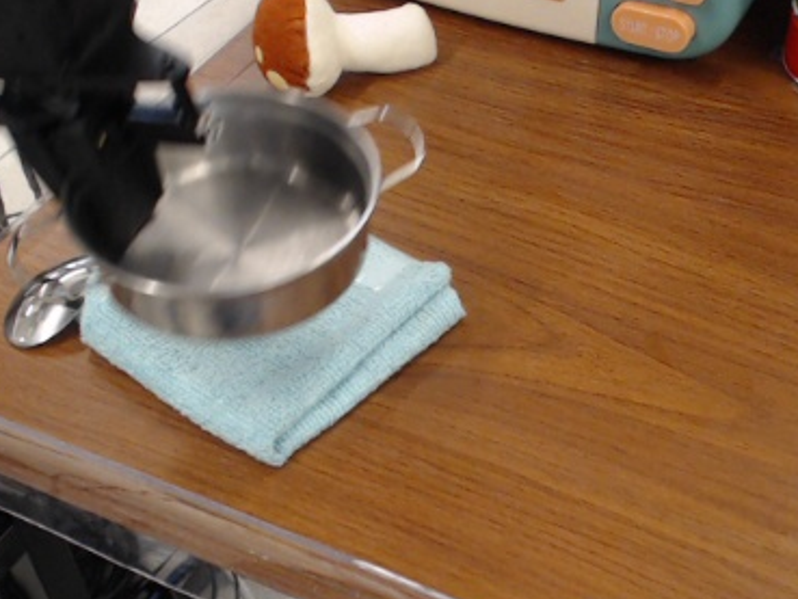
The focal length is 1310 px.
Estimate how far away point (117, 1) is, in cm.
41.2
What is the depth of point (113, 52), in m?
0.40
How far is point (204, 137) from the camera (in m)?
0.40
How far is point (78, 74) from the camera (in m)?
0.39
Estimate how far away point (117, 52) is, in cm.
39.6
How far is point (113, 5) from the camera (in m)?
0.41
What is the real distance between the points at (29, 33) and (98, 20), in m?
0.03
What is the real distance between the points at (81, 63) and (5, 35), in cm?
2.2
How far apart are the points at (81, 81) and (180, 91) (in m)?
0.03
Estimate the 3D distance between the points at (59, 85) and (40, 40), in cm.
1.6
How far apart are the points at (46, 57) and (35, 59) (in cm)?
0.4
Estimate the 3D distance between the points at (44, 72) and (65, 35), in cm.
1.3
